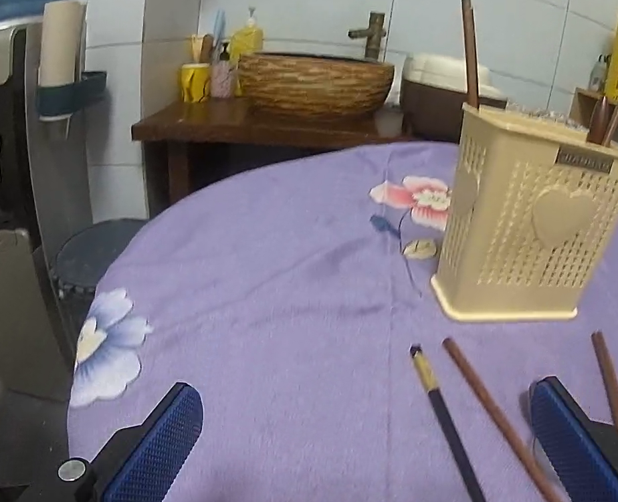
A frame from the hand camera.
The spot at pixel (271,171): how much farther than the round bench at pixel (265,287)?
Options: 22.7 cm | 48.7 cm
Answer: 22.7 cm
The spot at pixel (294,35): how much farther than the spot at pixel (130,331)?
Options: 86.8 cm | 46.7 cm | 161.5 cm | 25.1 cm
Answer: 86.8 cm
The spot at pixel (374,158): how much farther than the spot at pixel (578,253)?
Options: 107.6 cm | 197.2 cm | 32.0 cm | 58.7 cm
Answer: 32.0 cm
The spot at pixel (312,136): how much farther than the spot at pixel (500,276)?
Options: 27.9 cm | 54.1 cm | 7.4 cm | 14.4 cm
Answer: 54.1 cm
